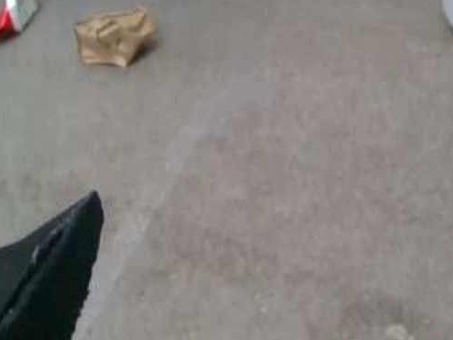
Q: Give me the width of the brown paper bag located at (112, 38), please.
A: 106 millimetres
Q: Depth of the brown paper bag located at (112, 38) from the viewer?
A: 903 millimetres
